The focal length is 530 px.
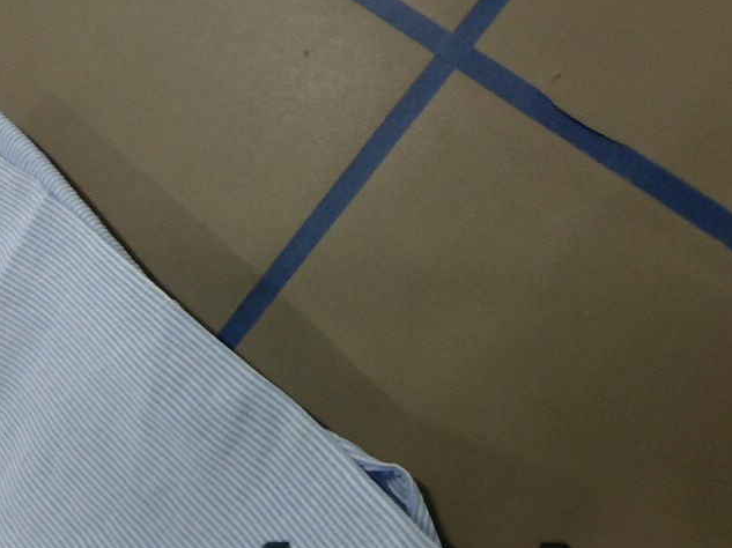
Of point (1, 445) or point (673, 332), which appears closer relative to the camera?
point (673, 332)

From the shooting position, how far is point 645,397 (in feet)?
0.55

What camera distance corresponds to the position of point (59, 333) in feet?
0.73

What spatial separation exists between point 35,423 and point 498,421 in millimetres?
188

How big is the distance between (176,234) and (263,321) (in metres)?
0.06

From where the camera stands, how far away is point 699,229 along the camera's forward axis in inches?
6.70

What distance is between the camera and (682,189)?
0.17 m

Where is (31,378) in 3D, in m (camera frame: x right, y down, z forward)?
(-0.142, 0.044, 0.227)

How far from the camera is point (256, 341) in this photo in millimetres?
211

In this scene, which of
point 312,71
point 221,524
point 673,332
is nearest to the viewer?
point 673,332

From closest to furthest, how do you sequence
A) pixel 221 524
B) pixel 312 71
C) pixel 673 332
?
pixel 673 332, pixel 221 524, pixel 312 71

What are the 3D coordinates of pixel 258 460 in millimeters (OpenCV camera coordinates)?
(-39, 67, 192)

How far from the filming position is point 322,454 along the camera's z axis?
0.606 feet

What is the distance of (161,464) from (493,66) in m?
0.19

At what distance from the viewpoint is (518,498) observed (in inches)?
6.94

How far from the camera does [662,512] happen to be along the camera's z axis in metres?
0.16

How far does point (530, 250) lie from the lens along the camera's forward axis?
0.18m

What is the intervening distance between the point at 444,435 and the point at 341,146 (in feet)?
0.38

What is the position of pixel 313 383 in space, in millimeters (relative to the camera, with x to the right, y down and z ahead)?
(-20, 41, 202)

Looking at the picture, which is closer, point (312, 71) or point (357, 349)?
point (357, 349)

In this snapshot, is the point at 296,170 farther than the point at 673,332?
Yes

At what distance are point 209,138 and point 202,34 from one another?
0.162ft

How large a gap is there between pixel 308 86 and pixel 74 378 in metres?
0.15
